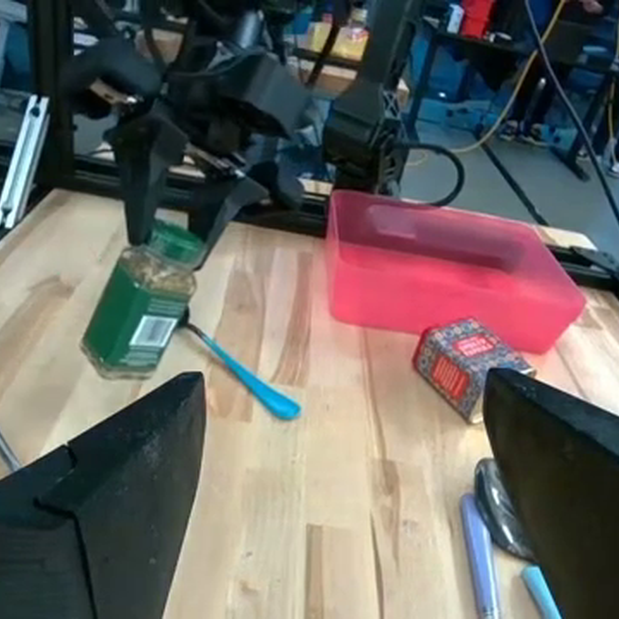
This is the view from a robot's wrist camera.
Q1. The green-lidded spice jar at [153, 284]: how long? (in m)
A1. 0.106 metres

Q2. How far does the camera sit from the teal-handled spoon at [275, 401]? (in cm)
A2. 43.9 centimetres

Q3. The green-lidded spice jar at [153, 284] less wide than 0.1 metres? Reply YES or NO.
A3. YES

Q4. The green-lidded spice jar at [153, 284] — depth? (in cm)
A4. 34.7 centimetres

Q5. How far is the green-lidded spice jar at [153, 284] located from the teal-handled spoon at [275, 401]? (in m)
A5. 0.146 metres

